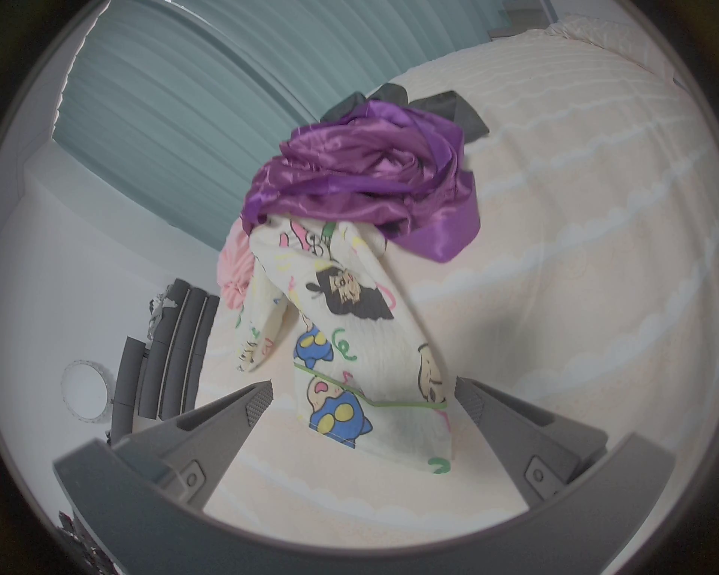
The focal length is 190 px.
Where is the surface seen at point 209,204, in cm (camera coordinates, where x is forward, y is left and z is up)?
(134.1, 129.5, 71.9)

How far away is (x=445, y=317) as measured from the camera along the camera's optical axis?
0.112m

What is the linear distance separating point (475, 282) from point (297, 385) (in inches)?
6.25

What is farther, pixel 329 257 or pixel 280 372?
pixel 280 372

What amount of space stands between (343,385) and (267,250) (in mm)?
122

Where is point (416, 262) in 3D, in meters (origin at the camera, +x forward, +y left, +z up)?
(0.140, -0.043, 0.018)

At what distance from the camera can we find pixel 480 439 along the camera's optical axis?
2.83 inches

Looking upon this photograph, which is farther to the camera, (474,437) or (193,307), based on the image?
(193,307)

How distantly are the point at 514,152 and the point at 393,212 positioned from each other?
13.6 centimetres

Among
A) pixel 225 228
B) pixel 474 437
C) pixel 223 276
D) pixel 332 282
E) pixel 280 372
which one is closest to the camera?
pixel 474 437

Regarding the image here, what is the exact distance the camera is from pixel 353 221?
14.0cm

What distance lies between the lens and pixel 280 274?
0.141 m

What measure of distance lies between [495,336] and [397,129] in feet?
0.562

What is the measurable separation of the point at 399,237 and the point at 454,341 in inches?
3.20

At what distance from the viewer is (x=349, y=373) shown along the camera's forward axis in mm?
128

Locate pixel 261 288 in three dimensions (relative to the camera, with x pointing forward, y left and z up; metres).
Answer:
(0.174, 0.094, -0.001)

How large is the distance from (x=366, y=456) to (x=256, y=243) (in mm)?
188

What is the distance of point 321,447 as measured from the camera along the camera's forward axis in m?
0.119

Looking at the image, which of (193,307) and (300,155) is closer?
(300,155)

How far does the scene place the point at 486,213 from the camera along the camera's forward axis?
0.398 feet

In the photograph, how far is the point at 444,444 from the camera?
79 millimetres

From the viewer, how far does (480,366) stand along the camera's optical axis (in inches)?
3.50

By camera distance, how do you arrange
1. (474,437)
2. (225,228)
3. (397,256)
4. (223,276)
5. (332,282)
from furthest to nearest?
(225,228) > (223,276) > (397,256) > (332,282) > (474,437)
